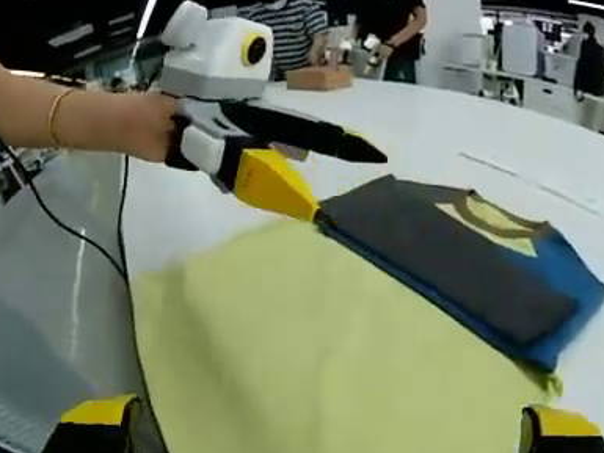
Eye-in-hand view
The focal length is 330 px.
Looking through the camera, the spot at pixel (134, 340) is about 0.284 m away.
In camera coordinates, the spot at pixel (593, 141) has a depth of 0.590 m.
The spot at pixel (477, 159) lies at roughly 0.524 m from the camera.
